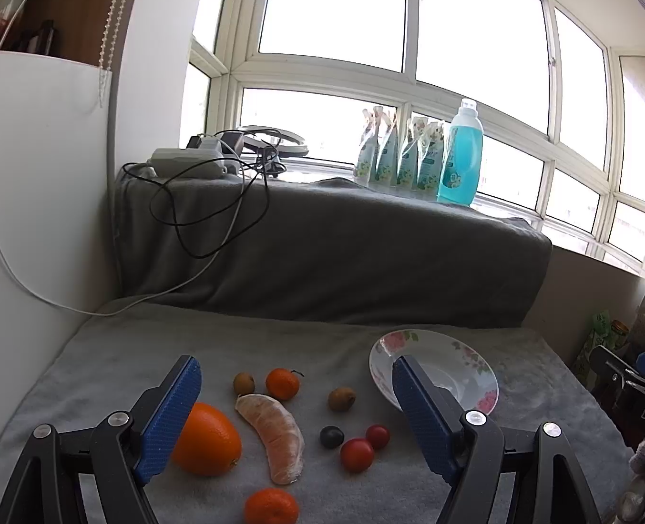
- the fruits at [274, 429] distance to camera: 24.1 cm.
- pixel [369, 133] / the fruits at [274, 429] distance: 76.7 cm.
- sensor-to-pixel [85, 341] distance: 29.3 cm.
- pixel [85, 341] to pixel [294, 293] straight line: 33.2 cm.
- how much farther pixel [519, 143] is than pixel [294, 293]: 66.0 cm.
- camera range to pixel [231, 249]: 43.2 cm.
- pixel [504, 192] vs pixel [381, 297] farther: Pixel [504, 192].
